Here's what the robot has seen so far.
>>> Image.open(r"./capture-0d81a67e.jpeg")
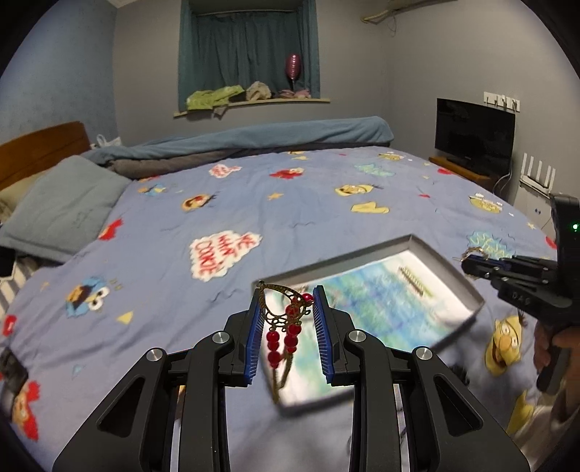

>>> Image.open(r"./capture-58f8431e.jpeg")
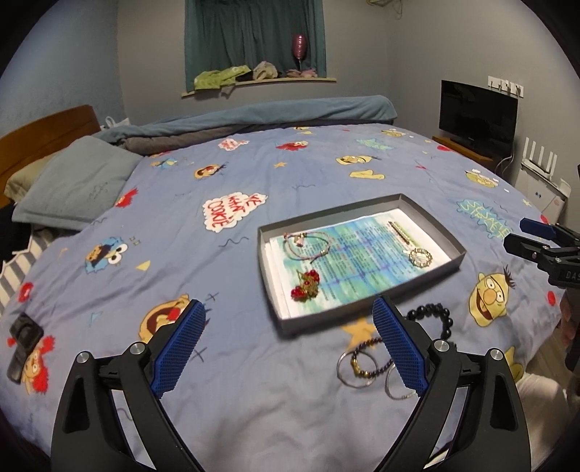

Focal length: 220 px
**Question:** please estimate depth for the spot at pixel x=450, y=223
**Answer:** 0.375 m

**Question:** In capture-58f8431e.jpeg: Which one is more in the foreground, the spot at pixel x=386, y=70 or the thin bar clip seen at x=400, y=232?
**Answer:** the thin bar clip seen at x=400, y=232

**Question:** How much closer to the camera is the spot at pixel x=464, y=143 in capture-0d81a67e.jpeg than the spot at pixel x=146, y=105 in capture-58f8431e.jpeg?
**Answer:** 0.478 m

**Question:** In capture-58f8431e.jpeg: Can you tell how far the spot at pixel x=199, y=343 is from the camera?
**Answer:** 0.233 m

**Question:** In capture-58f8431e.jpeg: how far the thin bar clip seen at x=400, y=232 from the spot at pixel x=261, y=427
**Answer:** 0.360 m

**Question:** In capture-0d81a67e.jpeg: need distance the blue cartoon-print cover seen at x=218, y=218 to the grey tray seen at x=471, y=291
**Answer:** 0.557 m

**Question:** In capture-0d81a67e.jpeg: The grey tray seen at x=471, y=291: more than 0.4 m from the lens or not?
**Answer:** nope

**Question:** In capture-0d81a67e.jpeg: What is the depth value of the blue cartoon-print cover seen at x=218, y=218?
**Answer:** 0.546 m

